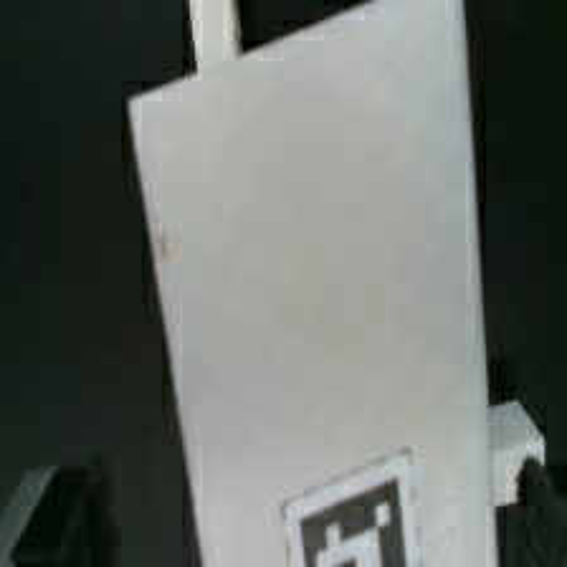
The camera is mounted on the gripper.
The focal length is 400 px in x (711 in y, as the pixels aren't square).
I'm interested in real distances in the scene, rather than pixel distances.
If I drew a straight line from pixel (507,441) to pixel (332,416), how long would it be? about 19.7 cm
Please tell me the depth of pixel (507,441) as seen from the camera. about 23.0 cm
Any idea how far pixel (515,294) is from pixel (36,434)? about 30.9 cm
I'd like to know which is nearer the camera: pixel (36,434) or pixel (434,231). pixel (434,231)
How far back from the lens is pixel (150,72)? about 23.2 cm
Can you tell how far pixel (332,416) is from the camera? about 7.6 cm
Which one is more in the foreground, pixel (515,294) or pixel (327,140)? pixel (327,140)
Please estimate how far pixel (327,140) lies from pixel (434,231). about 2.2 cm
